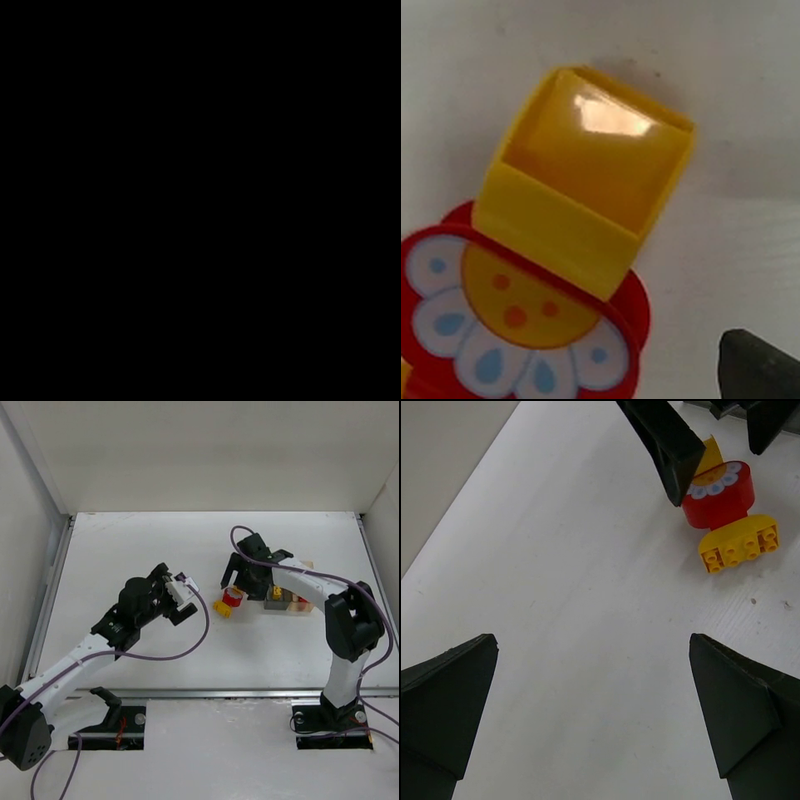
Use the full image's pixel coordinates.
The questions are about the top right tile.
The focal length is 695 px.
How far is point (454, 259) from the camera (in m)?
0.151
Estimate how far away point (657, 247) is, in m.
0.195
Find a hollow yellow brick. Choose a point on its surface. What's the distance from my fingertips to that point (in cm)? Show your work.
Where the fingertips would meet: pixel (518, 346), depth ≈ 14.9 cm
Hollow yellow brick: pixel (583, 172), depth ≈ 13.1 cm
Ahead = object depth − fingertip depth = 13.1 − 14.9 = -1.8 cm
Right of the fingertips ≈ 1.3 cm
Down from the fingertips ≈ -3.5 cm
Distance = √(ahead² + right² + down²) = √((-1.8)² + 1.3² + (-3.5)²) = 4.1 cm
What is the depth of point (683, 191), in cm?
18.4
